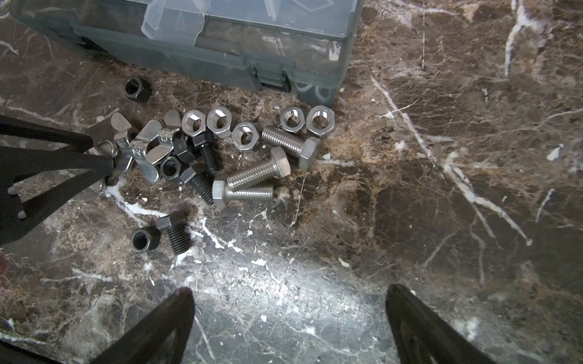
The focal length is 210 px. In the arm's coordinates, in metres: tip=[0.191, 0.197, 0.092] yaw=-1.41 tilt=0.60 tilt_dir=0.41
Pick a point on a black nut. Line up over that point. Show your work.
Black nut: pixel (138, 91)
Going straight down, the gripper lands at: (305, 253)
Gap right in the picture ~ -0.161 m
Gap up in the picture ~ 0.143 m
Picture right, in the arm's axes = (cos(yaw), sin(yaw)) = (cos(-1.41), sin(-1.41)) = (0.160, -0.987)
Picture up, in the arm's axes = (-sin(yaw), cos(yaw)) = (0.987, 0.160)
Move = gap right * picture right + gap up * picture up = -0.161 * (0.160, -0.987) + 0.143 * (0.987, 0.160) = (0.115, 0.182) m
New position = tip + move = (0.191, 0.197) + (0.115, 0.182) = (0.306, 0.379) m
Distance to move = sqrt(0.115**2 + 0.182**2) = 0.215 m
Lined up already (within 0.02 m)? 0.215 >= 0.02, so no
